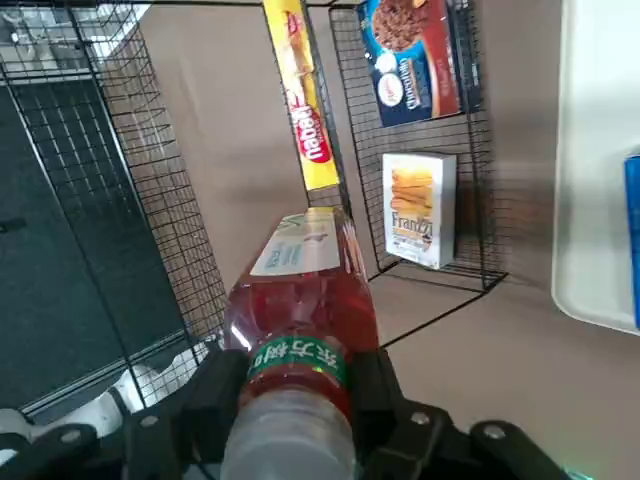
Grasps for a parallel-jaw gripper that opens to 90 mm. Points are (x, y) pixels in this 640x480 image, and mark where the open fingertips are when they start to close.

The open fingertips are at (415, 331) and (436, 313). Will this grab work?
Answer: No

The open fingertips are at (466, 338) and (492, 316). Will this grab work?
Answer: No

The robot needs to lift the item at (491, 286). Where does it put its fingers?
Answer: [[435, 293], [462, 327]]

